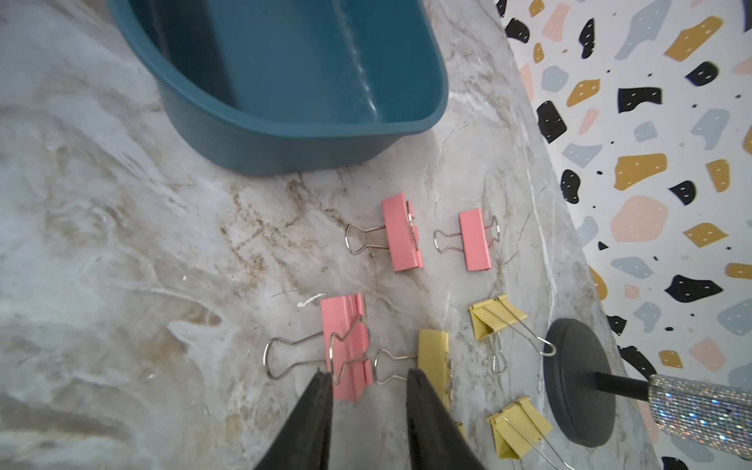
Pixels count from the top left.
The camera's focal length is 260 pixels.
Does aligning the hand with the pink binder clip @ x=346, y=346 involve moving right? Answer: no
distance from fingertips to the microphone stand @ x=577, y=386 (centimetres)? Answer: 26.5
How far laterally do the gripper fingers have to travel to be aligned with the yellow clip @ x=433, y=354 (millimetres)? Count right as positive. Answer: 42
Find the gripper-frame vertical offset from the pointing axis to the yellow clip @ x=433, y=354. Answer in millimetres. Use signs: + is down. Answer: 60
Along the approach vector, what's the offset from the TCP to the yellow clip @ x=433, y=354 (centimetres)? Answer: 6.3
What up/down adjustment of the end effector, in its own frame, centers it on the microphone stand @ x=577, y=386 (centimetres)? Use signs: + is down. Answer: 14.6
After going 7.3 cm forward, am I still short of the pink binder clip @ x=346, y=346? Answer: no
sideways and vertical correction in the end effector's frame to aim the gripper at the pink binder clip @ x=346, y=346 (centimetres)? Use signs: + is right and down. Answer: (-1.5, 3.1)
